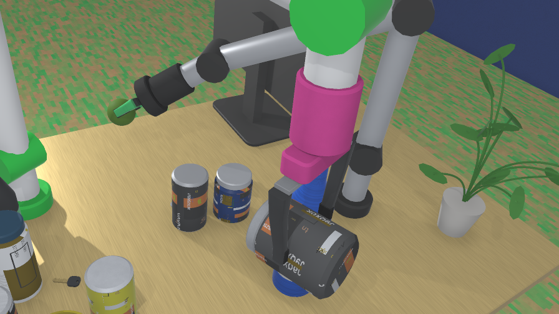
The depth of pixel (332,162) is 20 inches.
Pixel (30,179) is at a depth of 34 inches.
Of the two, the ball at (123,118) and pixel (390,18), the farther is the ball at (123,118).
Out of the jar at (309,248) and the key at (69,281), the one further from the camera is the key.
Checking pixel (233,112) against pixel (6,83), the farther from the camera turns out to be pixel (233,112).
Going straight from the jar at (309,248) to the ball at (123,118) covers 23 inches.
